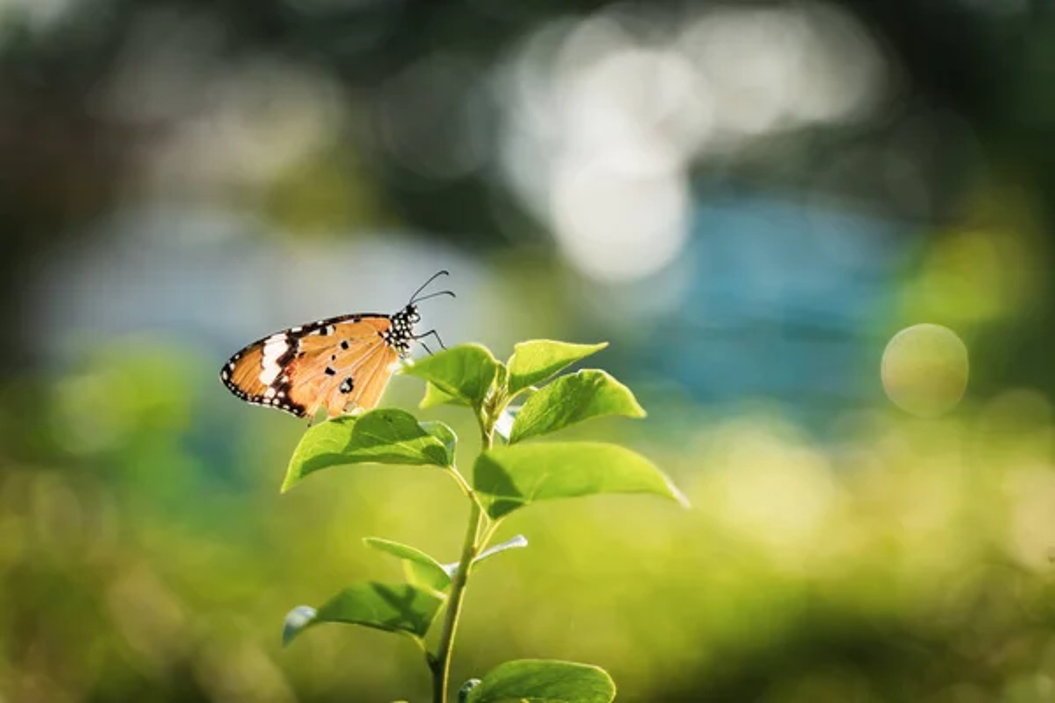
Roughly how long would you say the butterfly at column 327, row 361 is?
5.0 centimeters
